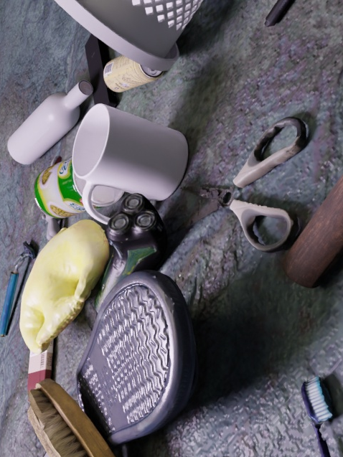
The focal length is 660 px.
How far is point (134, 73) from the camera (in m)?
0.721
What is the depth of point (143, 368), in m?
0.526
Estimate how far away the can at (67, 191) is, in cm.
77.2
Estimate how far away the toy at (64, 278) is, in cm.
75.3
